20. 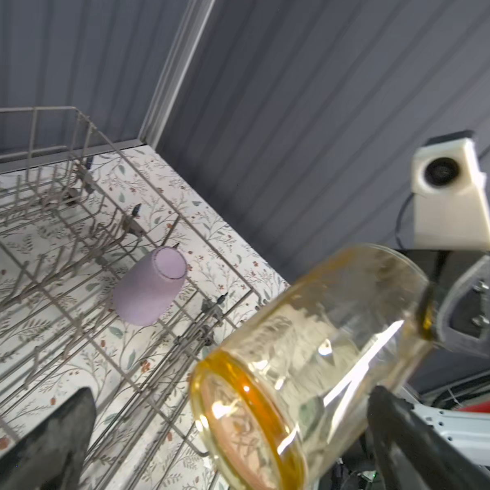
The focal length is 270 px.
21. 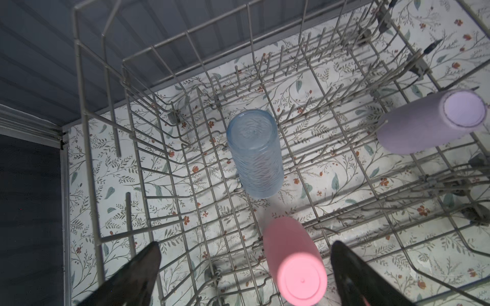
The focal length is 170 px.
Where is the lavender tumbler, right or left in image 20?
left
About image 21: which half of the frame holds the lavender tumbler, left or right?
right
